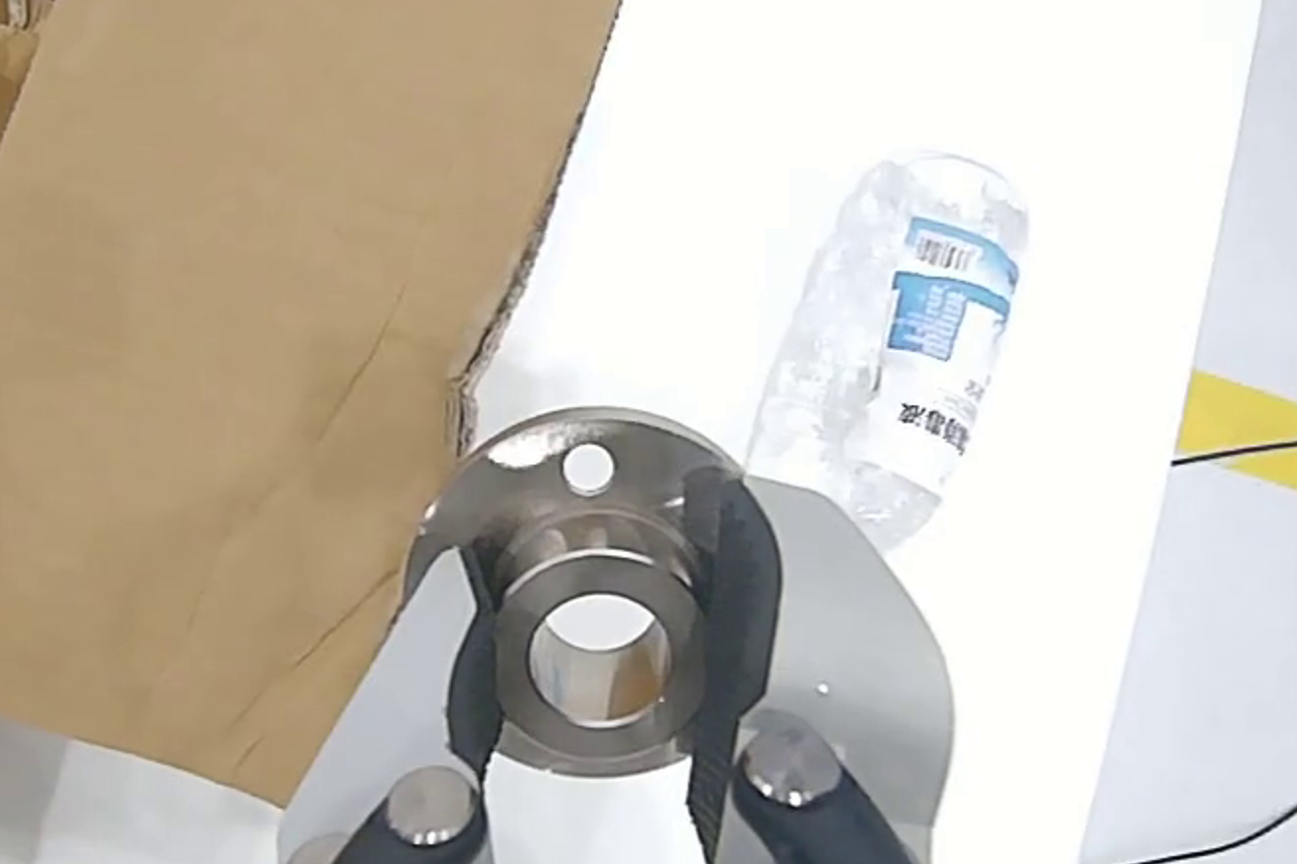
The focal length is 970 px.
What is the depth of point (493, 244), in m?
0.215
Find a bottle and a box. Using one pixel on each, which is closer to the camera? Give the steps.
Bottle: pixel (868, 406), depth ≈ 34.1 cm
Box: pixel (70, 400), depth ≈ 21.0 cm
Depths: 21.0 < 34.1
Closer: box
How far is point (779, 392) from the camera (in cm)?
37.6
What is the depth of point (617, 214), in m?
0.387
